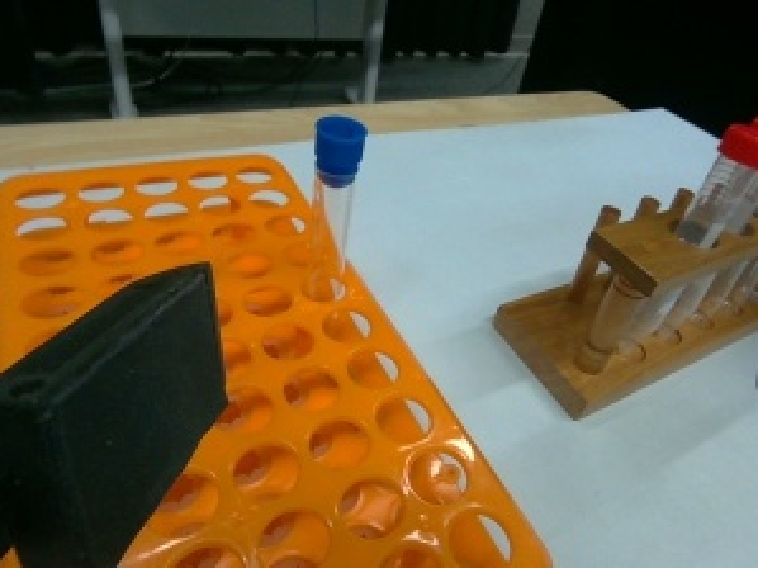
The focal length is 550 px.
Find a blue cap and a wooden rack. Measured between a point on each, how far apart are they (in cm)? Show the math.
Blue cap: at (338, 130), depth ≈ 17.6 cm
Wooden rack: at (548, 320), depth ≈ 28.1 cm
Offset in the image plane ≈ 11.4 cm
Depth offset = 28.1 − 17.6 = 10.5 cm
Straight-line distance = √(offset in the image plane² + depth offset²) = √(11.4² + 10.5²) = 15.5 cm
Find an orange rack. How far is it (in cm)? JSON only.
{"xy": [338, 475], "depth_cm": 15.9}
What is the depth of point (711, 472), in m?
0.246
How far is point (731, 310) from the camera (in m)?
0.320
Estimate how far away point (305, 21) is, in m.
1.684
